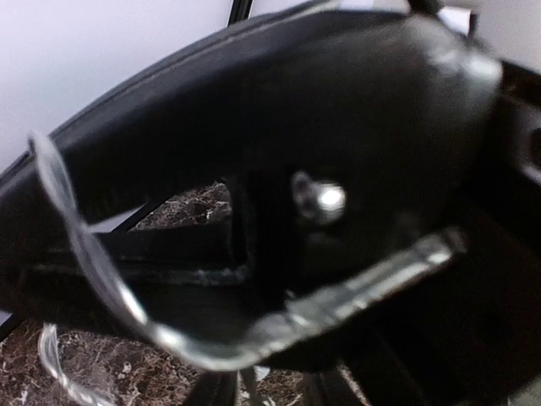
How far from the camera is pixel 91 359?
0.999 ft

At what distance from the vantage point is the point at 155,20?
0.361 metres

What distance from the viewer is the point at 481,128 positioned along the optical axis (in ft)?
0.104

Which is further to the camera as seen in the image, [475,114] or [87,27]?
[87,27]

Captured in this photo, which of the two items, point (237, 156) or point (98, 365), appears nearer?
point (237, 156)

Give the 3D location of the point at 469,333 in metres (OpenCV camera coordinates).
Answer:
(0.032, 0.020, 0.034)

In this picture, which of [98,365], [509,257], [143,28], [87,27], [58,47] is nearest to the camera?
[509,257]

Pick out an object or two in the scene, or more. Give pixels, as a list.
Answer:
- silver strand (355, 292)

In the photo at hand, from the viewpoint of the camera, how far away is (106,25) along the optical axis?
11.43 inches

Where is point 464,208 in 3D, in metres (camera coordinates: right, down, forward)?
(0.029, 0.001, 0.035)

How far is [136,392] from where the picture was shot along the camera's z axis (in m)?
0.292

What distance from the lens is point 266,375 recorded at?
0.361 meters

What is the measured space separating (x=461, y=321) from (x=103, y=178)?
0.058m

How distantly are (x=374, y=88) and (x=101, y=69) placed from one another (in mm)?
411

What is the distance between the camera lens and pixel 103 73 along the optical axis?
1.086 ft

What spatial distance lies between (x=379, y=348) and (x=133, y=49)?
45.4 cm

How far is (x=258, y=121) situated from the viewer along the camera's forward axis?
0.117 ft

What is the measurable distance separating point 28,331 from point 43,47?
37.6 cm
